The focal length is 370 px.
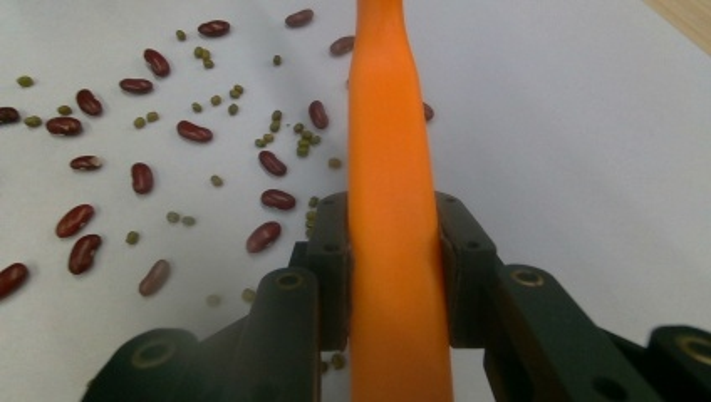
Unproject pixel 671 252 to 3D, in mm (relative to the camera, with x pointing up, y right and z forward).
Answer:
(-24, 148, 168)

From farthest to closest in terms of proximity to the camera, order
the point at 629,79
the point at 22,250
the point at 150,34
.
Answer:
the point at 629,79, the point at 150,34, the point at 22,250

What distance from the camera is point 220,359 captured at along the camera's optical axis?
60 millimetres

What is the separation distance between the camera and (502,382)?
6.5 centimetres

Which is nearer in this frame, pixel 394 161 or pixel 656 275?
pixel 394 161

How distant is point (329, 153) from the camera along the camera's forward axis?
172mm

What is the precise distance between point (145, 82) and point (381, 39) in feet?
0.44

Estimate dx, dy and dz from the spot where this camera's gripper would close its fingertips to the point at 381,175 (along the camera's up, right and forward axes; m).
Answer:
(0.012, -0.003, -0.026)

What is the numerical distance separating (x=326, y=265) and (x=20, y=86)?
191mm

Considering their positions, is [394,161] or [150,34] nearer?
[394,161]

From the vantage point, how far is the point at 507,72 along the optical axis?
206mm

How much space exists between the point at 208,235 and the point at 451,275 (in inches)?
4.30

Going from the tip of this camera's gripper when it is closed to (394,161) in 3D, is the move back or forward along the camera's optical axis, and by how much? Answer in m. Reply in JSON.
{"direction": "back", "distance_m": 0.025}

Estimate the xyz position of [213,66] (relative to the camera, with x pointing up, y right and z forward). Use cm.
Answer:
(6.9, -7.3, 18.7)

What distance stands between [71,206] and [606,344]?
182mm

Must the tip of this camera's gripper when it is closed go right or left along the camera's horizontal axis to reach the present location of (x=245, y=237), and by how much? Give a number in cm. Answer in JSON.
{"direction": "left", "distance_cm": 5.4}

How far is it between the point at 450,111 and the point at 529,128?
0.04 metres

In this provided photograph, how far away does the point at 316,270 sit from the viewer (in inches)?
2.95

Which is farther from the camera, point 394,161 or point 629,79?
point 629,79

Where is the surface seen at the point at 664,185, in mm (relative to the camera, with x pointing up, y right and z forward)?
(8, 158, 184)

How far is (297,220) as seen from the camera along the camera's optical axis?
15.6cm

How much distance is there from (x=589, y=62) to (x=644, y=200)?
9.0cm

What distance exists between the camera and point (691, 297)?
16.0 cm

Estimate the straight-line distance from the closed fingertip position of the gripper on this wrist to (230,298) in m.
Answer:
0.07

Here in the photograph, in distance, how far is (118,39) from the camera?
18.9 cm

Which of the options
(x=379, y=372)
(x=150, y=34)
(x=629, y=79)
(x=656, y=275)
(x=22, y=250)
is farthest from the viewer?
(x=629, y=79)

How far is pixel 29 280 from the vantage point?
0.445ft
